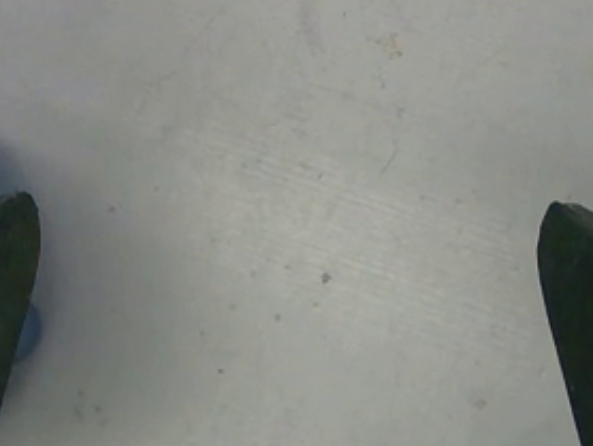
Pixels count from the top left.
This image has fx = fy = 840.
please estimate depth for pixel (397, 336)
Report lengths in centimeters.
About 41.6cm.
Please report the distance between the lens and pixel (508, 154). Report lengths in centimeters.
About 42.0cm.
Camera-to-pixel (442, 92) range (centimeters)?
About 43.1cm.
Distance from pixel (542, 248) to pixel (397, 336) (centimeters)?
About 27.2cm.
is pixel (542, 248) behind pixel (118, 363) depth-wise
No.
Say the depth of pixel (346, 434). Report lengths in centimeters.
About 41.4cm.
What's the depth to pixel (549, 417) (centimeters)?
About 39.7cm.
